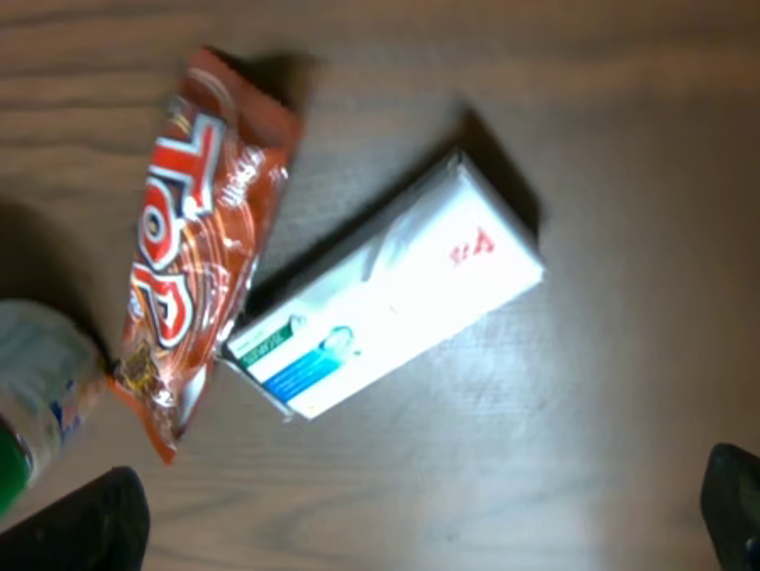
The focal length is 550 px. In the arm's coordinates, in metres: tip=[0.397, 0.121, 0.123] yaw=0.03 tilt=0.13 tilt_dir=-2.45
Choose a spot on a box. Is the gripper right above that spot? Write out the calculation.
Box: at (440, 261)
Where the gripper would land: (445, 249)
Error right in the image ~ -0.001 m
Error up in the image ~ -0.005 m
Image right, in the arm's axes = (cos(yaw), sin(yaw)) = (cos(0.03), sin(0.03)) = (1.000, 0.030)
Image up, in the arm's axes = (-sin(yaw), cos(yaw)) = (-0.030, 1.000)
Move = error right * image right + error up * image up = -0.001 * (1.000, 0.030) + (-0.005) * (-0.030, 1.000) = (-0.001, -0.005) m
Target = tip + move = (0.397, 0.121) + (-0.001, -0.005) = (0.396, 0.116) m
Length of the move = sqrt((-0.001)**2 + (-0.005)**2) = 0.005 m
Lined up (within 0.02 m)? 0.005 < 0.02, so yes
